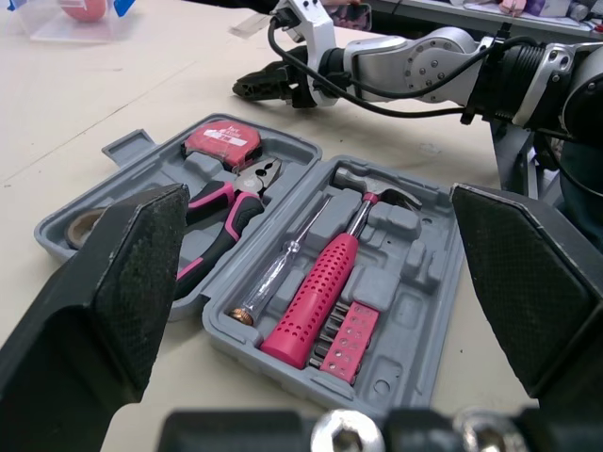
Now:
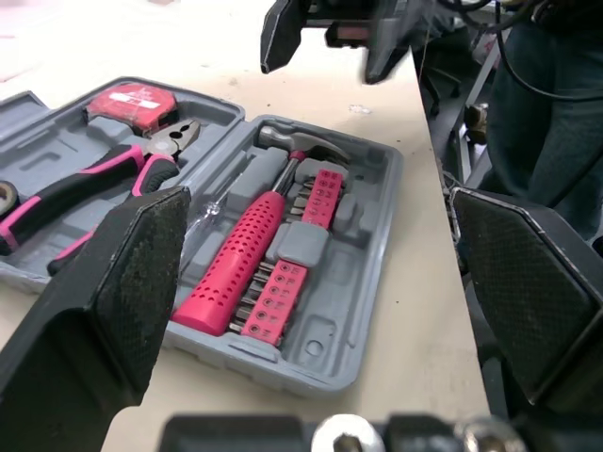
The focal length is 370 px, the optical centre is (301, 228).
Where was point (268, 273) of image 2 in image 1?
[344, 313]
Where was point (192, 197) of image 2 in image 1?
[277, 235]
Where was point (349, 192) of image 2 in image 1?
[418, 238]
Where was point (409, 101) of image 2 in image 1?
[479, 140]
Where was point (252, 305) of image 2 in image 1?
[330, 343]
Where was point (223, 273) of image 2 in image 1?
[304, 310]
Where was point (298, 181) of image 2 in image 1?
[370, 223]
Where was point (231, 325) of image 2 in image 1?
[311, 360]
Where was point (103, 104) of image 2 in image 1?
[199, 140]
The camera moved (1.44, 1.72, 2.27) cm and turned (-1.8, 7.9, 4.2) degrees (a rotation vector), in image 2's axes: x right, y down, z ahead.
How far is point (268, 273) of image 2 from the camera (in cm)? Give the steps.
Match in image 1: (344, 313)
Lens distortion: small
Corrected for the turn = (344, 313) rotated by (1.8, -7.9, -4.2) degrees = (298, 299)
Disparity in x = 298 - 268 = 30 px
Pixels from centre = 298 - 301 = -3 px
Depth = (focal length * move right - pixels from centre * move ahead) / disparity = (370 * 1.44 - (-3) * 2.27) / 30 = (532.8 - (-6.81)) / 30 = 539.61 / 30 = 18.0 cm
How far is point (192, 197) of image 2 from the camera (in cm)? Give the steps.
Match in image 1: (277, 235)
Lens distortion: small
Corrected for the turn = (277, 235) rotated by (1.8, -7.9, -4.2) degrees = (225, 227)
Disparity in x = 225 - 192 = 33 px
Pixels from centre = 225 - 301 = -76 px
Depth = (focal length * move right - pixels from centre * move ahead) / disparity = (370 * 1.44 - (-76) * 2.27) / 33 = (532.8 - (-172.52)) / 33 = 705.32 / 33 = 21.4 cm
